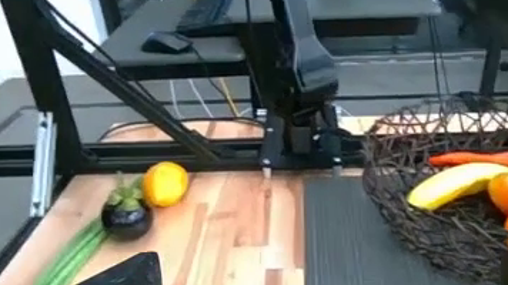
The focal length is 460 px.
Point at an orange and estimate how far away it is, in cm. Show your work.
Location: (164, 181)
Edge pixels: (141, 183), (187, 183)
Span in the image = 187 - 141 = 46 px
True span: about 6.2 cm
Distance from the camera = focal length * true span / span in the image = 460 * 6.2 / 46 = 62.0 cm
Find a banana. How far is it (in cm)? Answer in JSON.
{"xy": [463, 180], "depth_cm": 59.3}
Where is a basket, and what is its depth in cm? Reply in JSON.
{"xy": [457, 234], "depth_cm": 45.3}
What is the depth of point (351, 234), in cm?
58.4
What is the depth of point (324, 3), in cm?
106.6
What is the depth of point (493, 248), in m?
0.44
